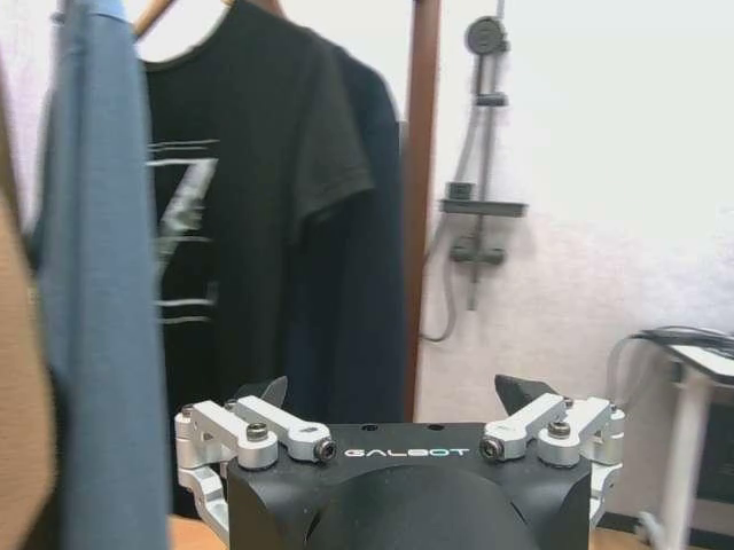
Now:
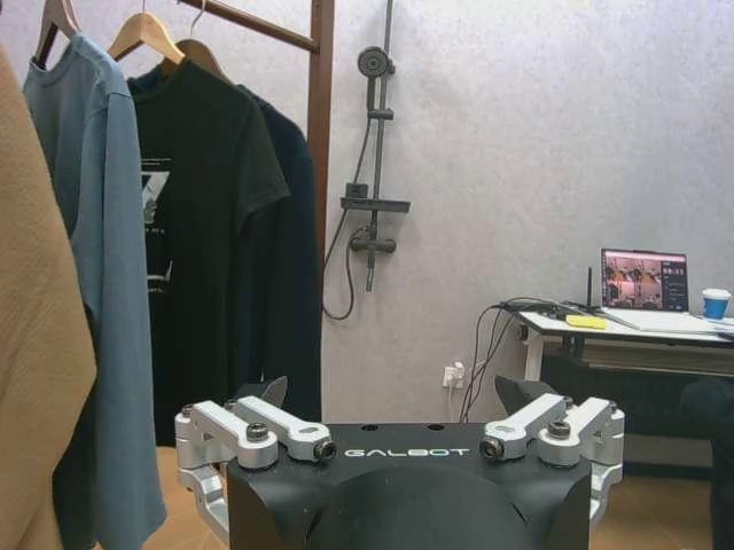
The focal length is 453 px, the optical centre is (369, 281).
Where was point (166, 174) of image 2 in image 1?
[214, 162]
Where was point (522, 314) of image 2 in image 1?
[677, 348]
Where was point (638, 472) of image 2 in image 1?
out of view
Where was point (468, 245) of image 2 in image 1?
[597, 257]
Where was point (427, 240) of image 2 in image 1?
[544, 249]
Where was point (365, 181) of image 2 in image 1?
[470, 180]
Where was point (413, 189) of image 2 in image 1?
[527, 188]
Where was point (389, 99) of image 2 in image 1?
[500, 81]
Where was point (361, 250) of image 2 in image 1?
[464, 261]
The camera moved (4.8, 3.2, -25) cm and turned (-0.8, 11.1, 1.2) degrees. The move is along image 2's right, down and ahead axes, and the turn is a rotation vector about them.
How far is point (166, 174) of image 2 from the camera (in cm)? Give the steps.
In image 1: (214, 162)
Lens distortion: small
With the camera's turn undone = (214, 162) rotated by (0.8, -11.1, -1.2) degrees = (104, 148)
Parallax in x = 104 − 166 = -62 px
Pixels from centre = 104 − 369 = -265 px
Depth = (focal length × move right − pixels from centre × move ahead) ÷ parallax = (453 × 4.8 − (-265) × (-25)) ÷ (-62) = (2174.4 − 6625) ÷ (-62) = -4450.6 ÷ (-62) = 71.8 cm
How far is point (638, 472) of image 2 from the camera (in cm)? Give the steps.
In image 1: out of view, so can't triangulate
Estimated depth ≈ 195.8 cm
